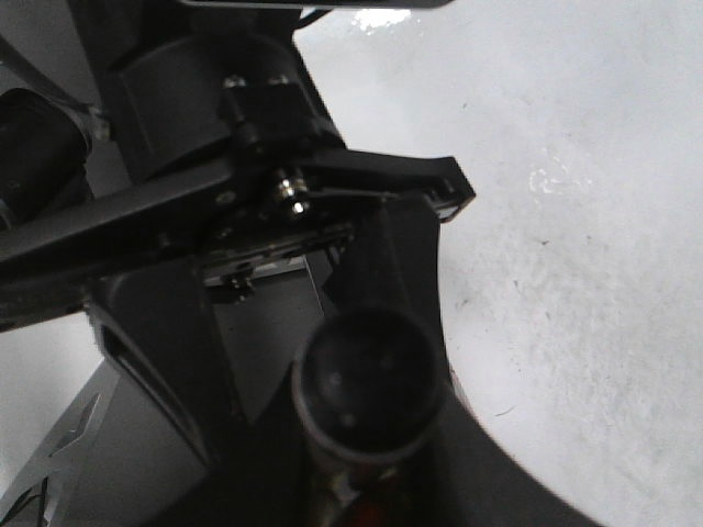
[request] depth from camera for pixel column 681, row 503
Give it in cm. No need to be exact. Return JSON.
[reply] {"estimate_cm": 22}
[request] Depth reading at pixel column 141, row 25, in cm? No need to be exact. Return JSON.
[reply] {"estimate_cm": 13}
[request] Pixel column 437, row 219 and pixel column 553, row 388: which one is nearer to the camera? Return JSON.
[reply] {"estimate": "pixel column 437, row 219"}
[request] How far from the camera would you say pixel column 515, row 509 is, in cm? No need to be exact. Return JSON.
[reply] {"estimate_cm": 6}
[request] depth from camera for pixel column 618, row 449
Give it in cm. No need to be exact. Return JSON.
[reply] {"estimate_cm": 24}
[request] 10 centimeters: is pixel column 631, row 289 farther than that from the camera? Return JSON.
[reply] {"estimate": true}
